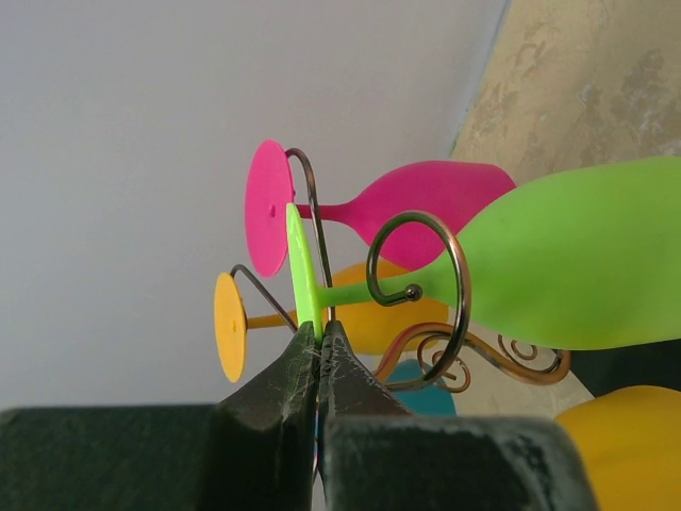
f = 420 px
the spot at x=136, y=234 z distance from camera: 46.9 centimetres
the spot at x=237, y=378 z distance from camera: 27.6 centimetres
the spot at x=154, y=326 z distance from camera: 54.1 centimetres
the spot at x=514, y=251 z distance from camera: 15.4 centimetres
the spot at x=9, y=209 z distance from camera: 40.2 centimetres
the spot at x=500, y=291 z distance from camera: 15.7 centimetres
